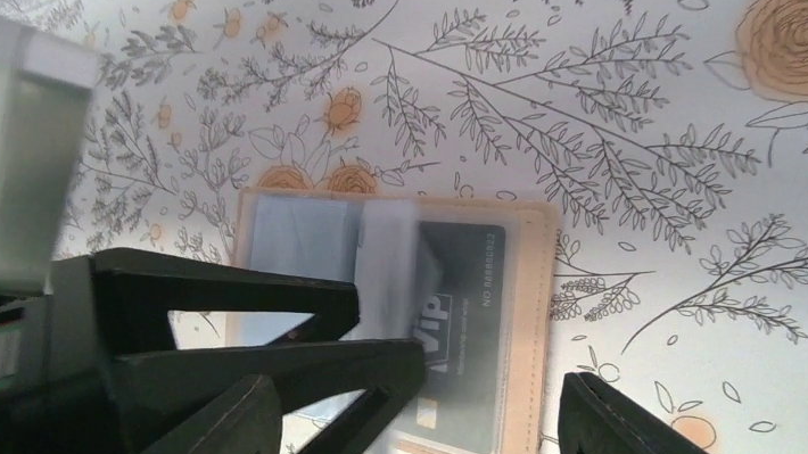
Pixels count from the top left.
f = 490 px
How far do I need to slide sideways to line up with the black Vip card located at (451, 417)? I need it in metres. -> right by 0.010 m
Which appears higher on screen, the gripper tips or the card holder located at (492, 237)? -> the card holder located at (492, 237)
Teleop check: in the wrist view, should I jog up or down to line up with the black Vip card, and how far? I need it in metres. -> down by 0.080 m
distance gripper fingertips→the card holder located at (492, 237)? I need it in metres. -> 0.100 m
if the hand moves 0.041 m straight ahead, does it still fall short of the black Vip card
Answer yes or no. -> yes
